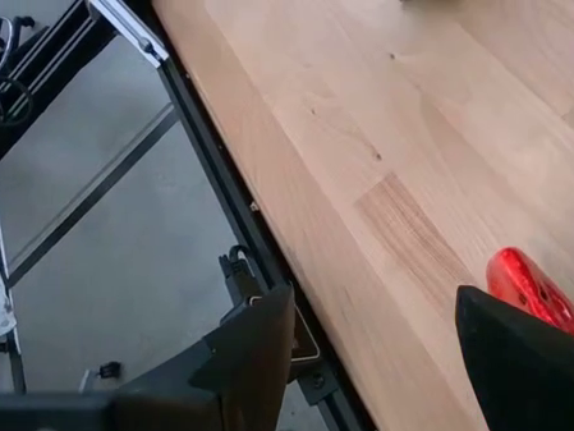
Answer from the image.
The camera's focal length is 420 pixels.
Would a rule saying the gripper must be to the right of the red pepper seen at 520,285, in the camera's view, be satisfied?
no
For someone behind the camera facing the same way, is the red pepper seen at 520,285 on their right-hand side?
yes
